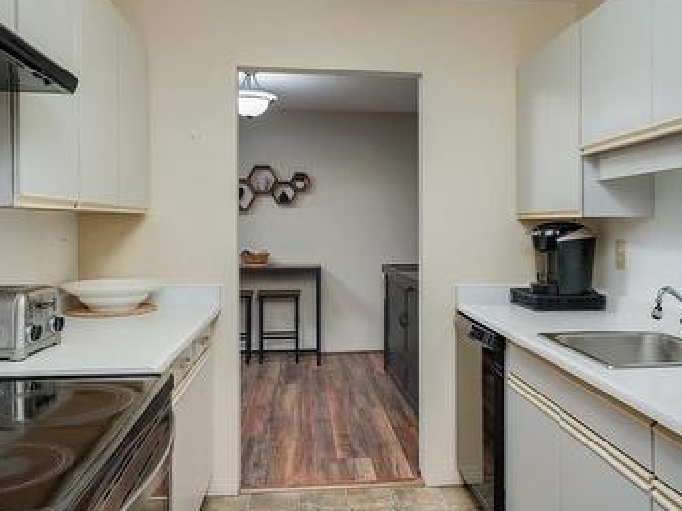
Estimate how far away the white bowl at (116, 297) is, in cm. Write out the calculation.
Opposite edges: (62, 288), (158, 288)
Real size: about 38.3 cm
Size in pixels = 158 - 62 = 96 px
Focal length: about 550 px
Distance from the camera = focal length * real size / size in pixels = 550 * 38.3 / 96 = 219.4 cm
